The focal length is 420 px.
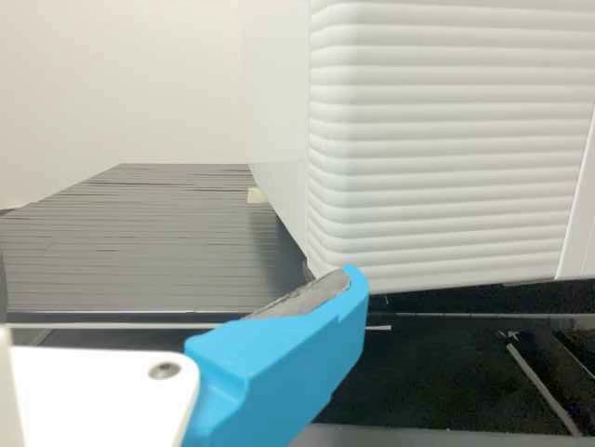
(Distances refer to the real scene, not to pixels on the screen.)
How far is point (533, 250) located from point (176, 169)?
2.123 ft

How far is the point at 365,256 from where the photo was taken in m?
0.195

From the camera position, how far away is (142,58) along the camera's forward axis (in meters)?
0.788

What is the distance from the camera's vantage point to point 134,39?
778mm

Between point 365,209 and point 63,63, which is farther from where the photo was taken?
point 63,63

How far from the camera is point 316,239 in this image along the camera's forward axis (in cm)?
20.7

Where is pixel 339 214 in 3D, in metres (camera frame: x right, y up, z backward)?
(0.019, 0.004, -0.187)

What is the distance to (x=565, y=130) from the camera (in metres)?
0.186

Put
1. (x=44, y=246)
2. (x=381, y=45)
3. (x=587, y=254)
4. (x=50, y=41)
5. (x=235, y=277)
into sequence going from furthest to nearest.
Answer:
(x=50, y=41), (x=44, y=246), (x=235, y=277), (x=587, y=254), (x=381, y=45)

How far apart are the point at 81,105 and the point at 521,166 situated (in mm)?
839

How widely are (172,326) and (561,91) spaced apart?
0.810ft

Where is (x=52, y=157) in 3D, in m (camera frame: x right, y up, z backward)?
(-0.494, 0.131, -0.851)

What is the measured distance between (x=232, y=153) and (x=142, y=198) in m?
0.322

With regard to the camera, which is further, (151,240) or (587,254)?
(151,240)

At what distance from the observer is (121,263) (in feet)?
1.142

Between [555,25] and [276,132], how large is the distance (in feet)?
0.594

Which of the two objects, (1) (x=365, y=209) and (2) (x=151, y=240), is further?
(2) (x=151, y=240)

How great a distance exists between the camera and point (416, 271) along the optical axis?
0.202 metres

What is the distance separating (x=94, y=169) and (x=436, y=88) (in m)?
0.831

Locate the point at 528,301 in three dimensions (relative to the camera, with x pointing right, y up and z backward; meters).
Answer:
(0.150, -0.051, -0.274)

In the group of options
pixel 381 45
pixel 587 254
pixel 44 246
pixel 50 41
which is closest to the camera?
pixel 381 45

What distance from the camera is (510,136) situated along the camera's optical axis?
0.184 metres

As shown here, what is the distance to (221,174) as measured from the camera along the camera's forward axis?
702mm
